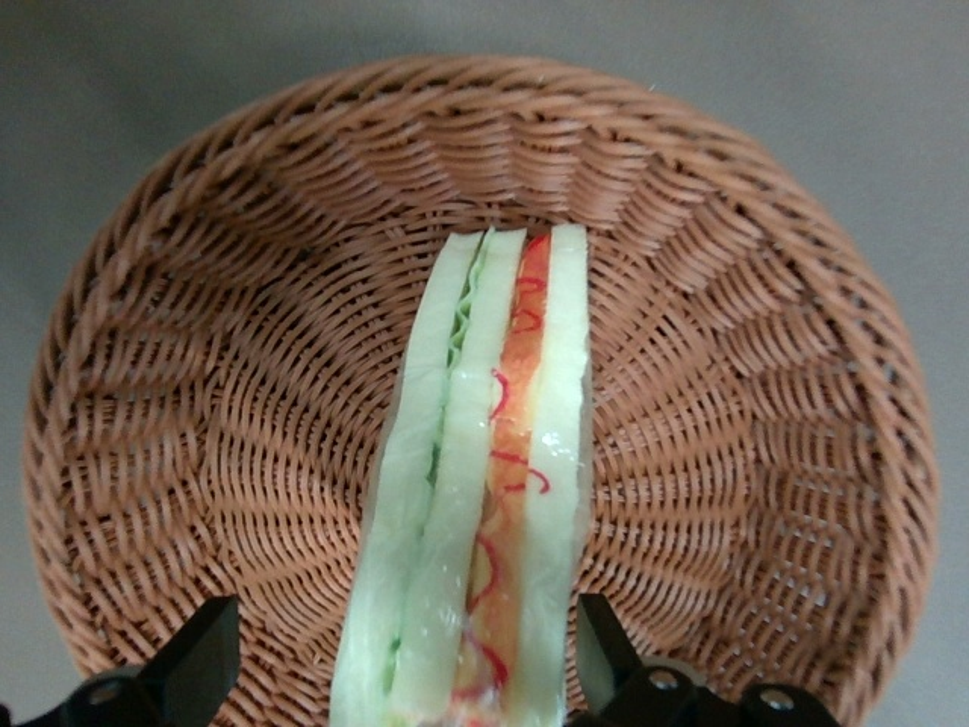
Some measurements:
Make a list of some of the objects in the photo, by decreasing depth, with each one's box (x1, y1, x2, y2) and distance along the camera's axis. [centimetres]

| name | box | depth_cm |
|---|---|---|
| brown wicker basket | [24, 58, 937, 725] | 22.7 |
| wrapped sandwich | [330, 226, 590, 727] | 13.5 |

